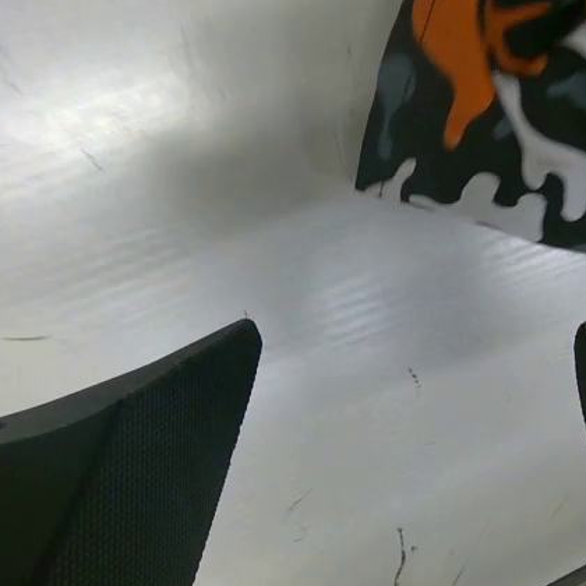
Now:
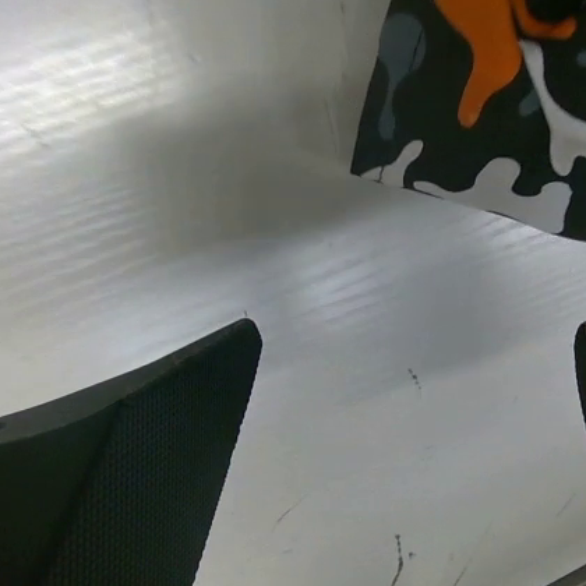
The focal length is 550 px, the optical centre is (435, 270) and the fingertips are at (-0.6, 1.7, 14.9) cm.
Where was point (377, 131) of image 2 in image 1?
[376, 153]
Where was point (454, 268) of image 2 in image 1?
[450, 276]
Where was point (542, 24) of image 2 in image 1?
[518, 61]
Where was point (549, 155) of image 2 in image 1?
[521, 171]
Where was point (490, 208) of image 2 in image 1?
[477, 219]
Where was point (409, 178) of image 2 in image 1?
[405, 192]
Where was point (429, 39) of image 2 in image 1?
[417, 75]
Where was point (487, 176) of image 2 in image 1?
[471, 189]
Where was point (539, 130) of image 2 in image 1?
[512, 150]
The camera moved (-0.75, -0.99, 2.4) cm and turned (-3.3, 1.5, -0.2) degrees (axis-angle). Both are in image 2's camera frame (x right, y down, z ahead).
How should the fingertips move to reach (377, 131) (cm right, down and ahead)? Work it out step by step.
Match in image 1: (376, 153)
Lens distortion: small
Corrected for the turn = (376, 153) rotated by (3.3, -1.5, 0.2) degrees = (361, 119)
Shift in x = 361 - 377 = -16 px
Pixels from centre = 361 - 435 = -74 px
Depth = (focal length × move right - pixels from centre × move ahead) / shift = (550 × (-0.75) - (-74) × 2.4) / (-16) = (-412.5 - (-177.6)) / (-16) = -234.9 / (-16) = 14.7 cm
Right of the camera = (x - centre x) × depth / focal length = (377 - 435) × 14.7 / 550 = -1.6 cm
Down from the camera = (y - centre y) × depth / focal length = (131 - 270) × 14.7 / 550 = -3.7 cm
Offset = (right, down, depth) - fingertips = (-1.6, -3.7, 14.7) - (-0.6, 1.7, 14.9) = (-1.0, -5.4, -0.2) cm
If I closed now, would that point be between the fingertips? no
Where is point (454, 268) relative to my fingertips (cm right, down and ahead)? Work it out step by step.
Match in image 1: (450, 276)
Lens distortion: small
Corrected for the turn = (450, 276) rotated by (3.3, -1.5, 0.2) degrees = (436, 244)
Shift in y = 244 - 268 = -24 px
Pixels from centre = 244 - 270 = -26 px
Depth = (focal length × move down - pixels from centre × move ahead) / shift = (550 × (-0.99) - (-26) × 2.4) / (-24) = (-544.5 - (-62.4)) / (-24) = -482.1 / (-24) = 20.1 cm
Right of the camera = (x - centre x) × depth / focal length = (454 - 435) × 20.1 / 550 = 0.7 cm
Down from the camera = (y - centre y) × depth / focal length = (268 - 270) × 20.1 / 550 = -0.1 cm
Offset = (right, down, depth) - fingertips = (0.7, -0.1, 20.1) - (-0.6, 1.7, 14.9) = (1.3, -1.8, 5.2) cm
If I closed now, would that point be between the fingertips? no
